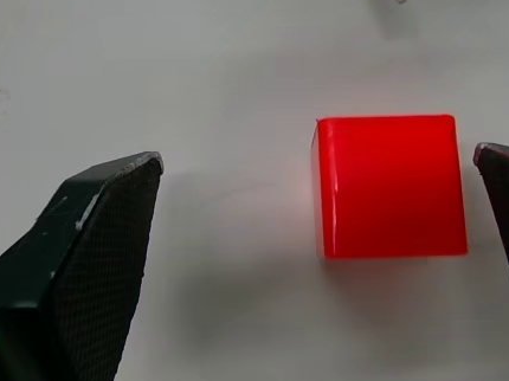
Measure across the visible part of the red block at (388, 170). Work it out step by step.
Physical size ≈ 2.7 cm
Edges: (386, 117), (392, 257)
Size in pixels = sqrt((392 - 386)^2 + (257 - 117)^2) = 140 px
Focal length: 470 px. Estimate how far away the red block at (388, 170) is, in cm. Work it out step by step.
Depth = focal length * physical size / size in pixels = 470 * 2.7 / 140 = 9.1 cm
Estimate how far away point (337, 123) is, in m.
0.093
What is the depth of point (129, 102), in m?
0.124
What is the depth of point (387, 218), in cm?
8.7
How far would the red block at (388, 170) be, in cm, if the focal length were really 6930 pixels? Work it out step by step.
Depth = focal length * physical size / size in pixels = 6930 * 2.7 / 140 = 133.7 cm
